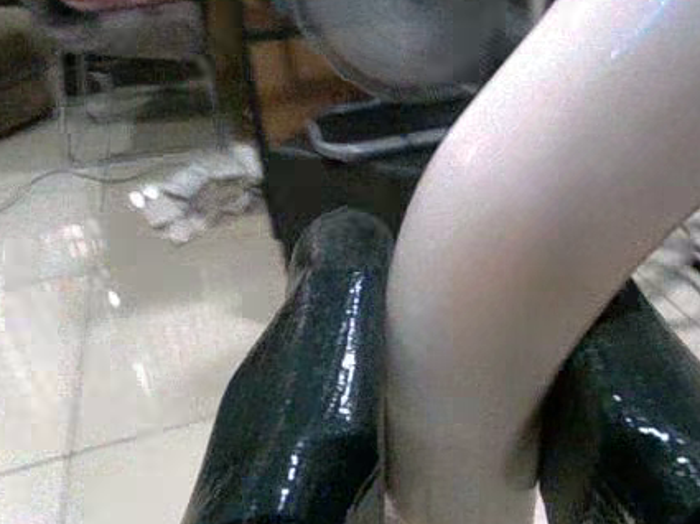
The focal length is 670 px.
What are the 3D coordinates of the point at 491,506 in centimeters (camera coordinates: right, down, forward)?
(1.7, 2.8, 7.9)

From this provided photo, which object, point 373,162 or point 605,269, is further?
point 373,162

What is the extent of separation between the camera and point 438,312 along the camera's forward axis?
0.065 meters

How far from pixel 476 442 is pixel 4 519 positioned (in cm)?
107.6

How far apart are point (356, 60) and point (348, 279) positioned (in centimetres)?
100.5

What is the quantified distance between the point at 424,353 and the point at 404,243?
0.011 metres

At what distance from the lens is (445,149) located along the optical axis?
2.59 inches

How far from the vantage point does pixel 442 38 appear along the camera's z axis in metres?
1.036

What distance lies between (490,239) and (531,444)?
27 millimetres

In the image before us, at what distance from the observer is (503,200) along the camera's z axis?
0.059 metres

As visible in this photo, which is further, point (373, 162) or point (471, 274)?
point (373, 162)

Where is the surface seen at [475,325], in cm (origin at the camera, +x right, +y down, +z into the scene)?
(1.2, 0.6, 6.4)

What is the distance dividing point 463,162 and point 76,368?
123.1 centimetres

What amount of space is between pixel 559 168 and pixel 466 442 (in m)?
0.031

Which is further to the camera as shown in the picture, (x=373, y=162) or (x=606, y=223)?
(x=373, y=162)

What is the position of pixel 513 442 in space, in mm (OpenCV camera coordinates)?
(18, 19, 72)

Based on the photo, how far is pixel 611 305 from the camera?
0.067 meters

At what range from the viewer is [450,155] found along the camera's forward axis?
0.065m

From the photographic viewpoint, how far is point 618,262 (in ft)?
0.198

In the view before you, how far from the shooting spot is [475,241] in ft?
0.201

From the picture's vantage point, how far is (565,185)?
0.187 ft
